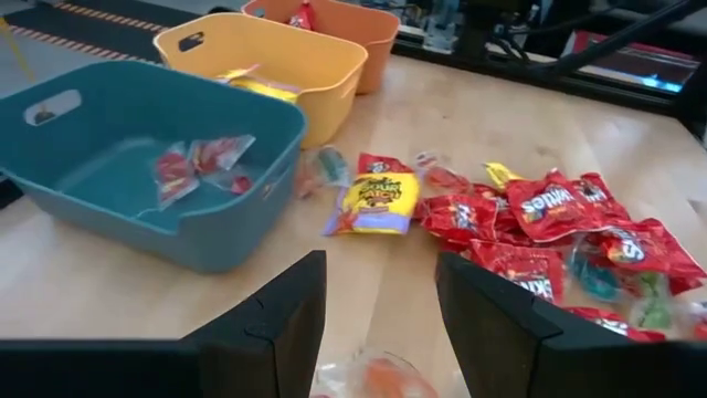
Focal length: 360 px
The image puts the orange bin seen at [381, 28] at a depth of fifty-four centimetres.
The spot at [119, 254] sits twenty-six centimetres from the camera.
The range from the camera to the spot at [222, 146] is thirty-two centimetres.
Looking through the camera, the spot at [632, 158] is about forty-seven centimetres away.
